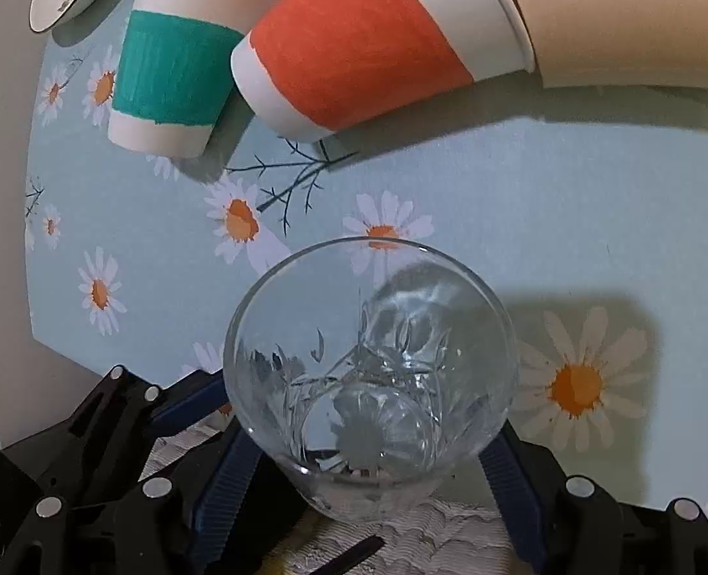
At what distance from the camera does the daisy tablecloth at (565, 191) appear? 0.137 m
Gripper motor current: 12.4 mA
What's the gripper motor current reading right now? The gripper motor current reads 12.4 mA.
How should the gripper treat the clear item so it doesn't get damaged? Gently, with low grip force.
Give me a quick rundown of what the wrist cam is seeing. A clear glass is at the gripper, between its black and blue fingers, over a light blue surface printed with white daisies. Behind it are cups lying on their sides, one with a green band and one with an orange band. A quilted whitish fabric shows along the bottom edge.
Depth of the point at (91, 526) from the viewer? 0.061 m
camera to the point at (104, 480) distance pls 0.124 m
